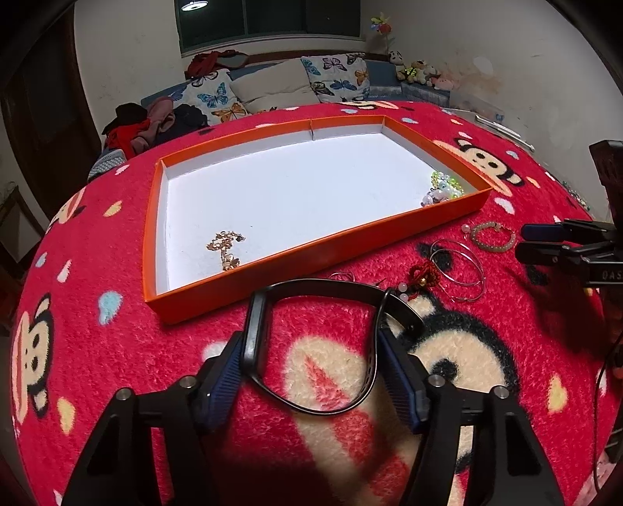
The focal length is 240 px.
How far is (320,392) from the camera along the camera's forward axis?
0.109 m

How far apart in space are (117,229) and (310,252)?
21.9 centimetres

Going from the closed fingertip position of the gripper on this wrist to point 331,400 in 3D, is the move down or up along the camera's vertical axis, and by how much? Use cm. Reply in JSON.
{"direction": "down", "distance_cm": 2.9}

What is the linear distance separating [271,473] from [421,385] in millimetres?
81

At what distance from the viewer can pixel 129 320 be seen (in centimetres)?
13.1

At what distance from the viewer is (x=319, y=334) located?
12.8 centimetres

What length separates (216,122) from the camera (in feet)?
3.875

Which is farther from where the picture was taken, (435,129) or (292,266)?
(435,129)

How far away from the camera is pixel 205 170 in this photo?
231 mm

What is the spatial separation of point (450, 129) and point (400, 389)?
48.2 centimetres

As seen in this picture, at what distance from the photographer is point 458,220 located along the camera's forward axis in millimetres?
192

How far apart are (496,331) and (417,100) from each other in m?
2.321

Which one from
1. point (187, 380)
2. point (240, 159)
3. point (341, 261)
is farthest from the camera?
point (240, 159)

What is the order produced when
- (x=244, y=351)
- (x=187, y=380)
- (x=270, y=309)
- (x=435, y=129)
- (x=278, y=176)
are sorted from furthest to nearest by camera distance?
(x=435, y=129)
(x=278, y=176)
(x=270, y=309)
(x=244, y=351)
(x=187, y=380)

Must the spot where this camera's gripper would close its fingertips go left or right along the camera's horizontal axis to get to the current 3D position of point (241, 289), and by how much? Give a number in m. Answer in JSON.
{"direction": "left", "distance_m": 0.040}

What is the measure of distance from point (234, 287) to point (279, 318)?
31mm

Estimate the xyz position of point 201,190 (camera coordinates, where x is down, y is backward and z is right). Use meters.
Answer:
(-0.079, -0.209, -0.109)

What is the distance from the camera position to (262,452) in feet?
0.293

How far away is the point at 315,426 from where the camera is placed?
0.098 metres

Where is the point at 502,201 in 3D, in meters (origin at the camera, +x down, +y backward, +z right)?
(-0.087, -0.218, 0.236)

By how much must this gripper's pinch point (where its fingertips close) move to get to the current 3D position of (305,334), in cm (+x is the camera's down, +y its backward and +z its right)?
(0.0, 0.3, -0.4)

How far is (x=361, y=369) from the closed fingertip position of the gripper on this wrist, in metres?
0.034

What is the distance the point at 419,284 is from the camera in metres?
0.140

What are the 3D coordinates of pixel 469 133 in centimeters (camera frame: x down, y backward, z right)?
(-28.0, -34.9, 31.8)

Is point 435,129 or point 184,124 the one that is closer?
point 435,129

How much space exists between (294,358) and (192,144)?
13.89 inches

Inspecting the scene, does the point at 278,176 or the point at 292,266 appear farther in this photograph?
the point at 278,176
